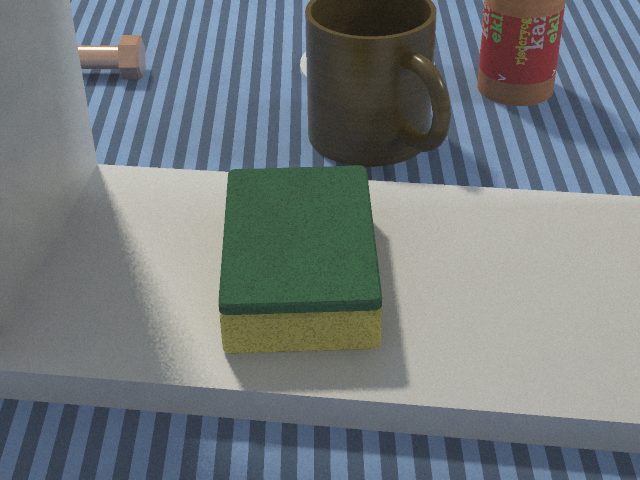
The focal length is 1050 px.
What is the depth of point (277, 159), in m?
0.606
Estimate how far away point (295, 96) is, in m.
0.666
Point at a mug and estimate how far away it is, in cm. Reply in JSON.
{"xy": [374, 81], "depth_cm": 56.5}
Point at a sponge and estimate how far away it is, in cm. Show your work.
Location: (299, 261)
Edge pixels: (221, 261), (376, 257)
Span in the image = √((376 - 221)² + (261 - 257)²) = 155 px
Physical span ≈ 6.7 cm
Distance from the camera = focal length · physical span / span in the image = 1050 · 6.7 / 155 = 45.4 cm
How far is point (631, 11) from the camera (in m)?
0.760
